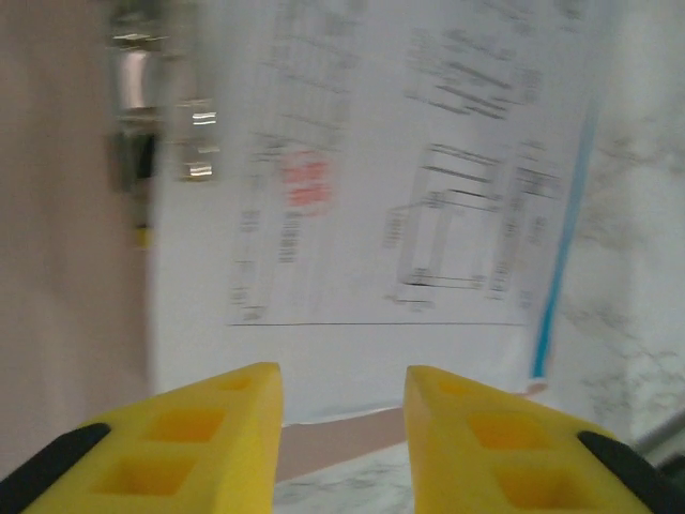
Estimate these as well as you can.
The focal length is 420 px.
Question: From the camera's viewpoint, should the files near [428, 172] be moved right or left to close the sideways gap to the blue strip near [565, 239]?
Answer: right

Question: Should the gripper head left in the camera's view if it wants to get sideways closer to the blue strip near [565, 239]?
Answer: no

